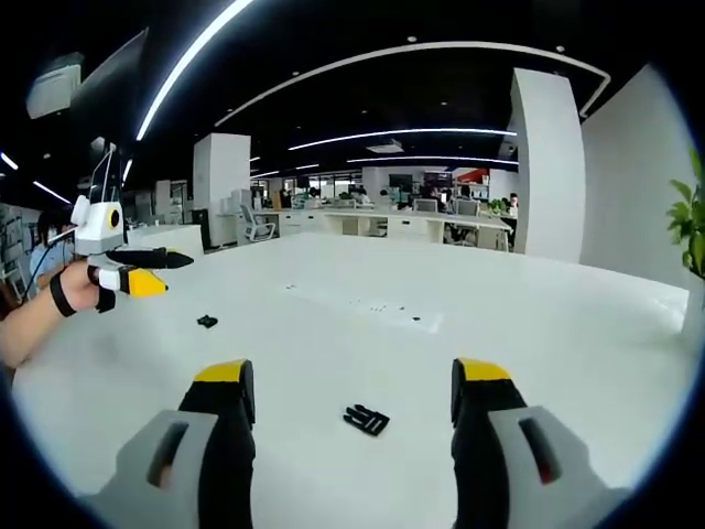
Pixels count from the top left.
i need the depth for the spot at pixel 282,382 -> 0.185 m
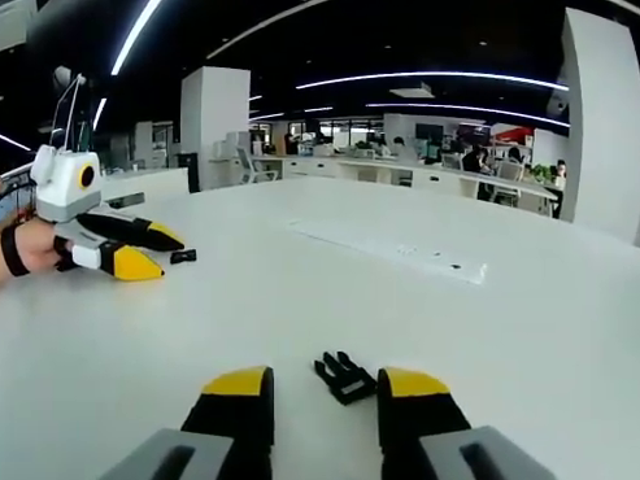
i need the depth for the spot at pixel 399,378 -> 0.084 m
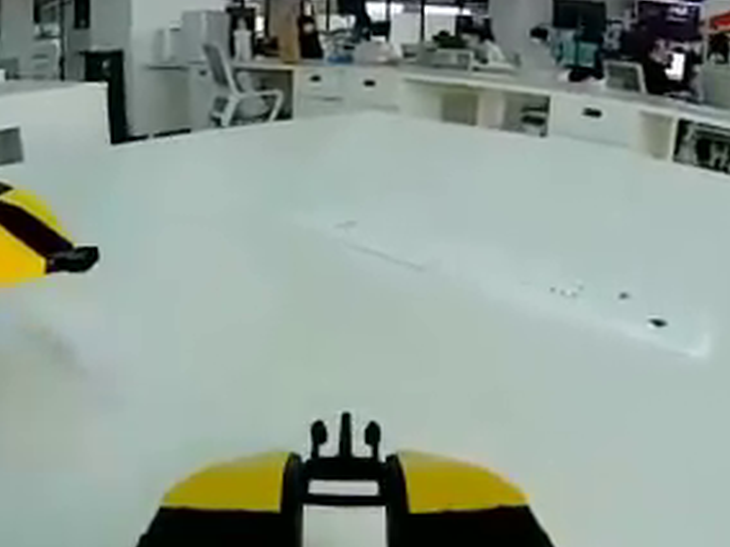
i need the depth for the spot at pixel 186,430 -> 0.189 m
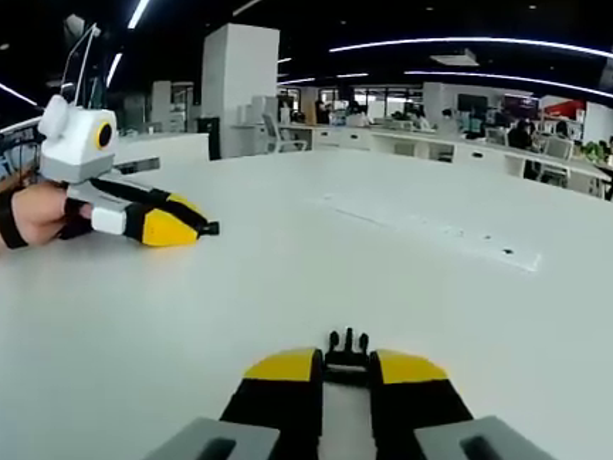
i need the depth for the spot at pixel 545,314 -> 0.140 m
